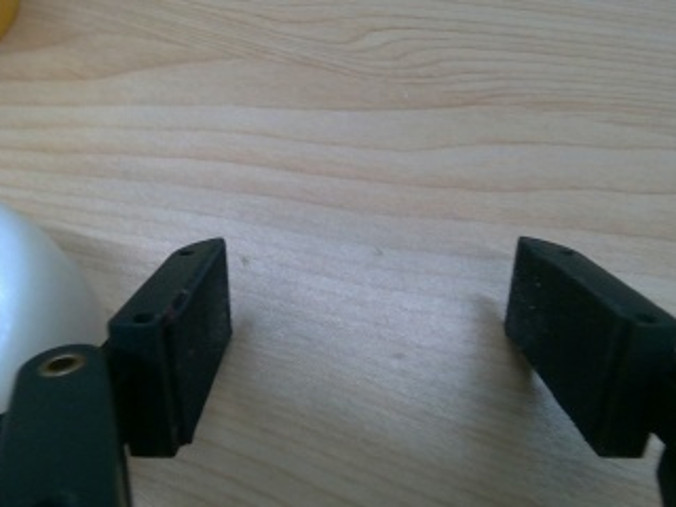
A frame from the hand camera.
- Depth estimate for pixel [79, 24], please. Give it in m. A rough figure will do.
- Approximately 0.16 meters.
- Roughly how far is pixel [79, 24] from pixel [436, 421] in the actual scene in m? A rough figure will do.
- Approximately 0.17 meters.
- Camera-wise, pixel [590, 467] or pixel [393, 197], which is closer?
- Pixel [590, 467].
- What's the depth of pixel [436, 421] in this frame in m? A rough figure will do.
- Approximately 0.10 meters.
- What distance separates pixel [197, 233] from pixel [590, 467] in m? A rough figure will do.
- Approximately 0.10 meters.
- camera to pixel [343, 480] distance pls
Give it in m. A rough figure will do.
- Approximately 0.09 meters.
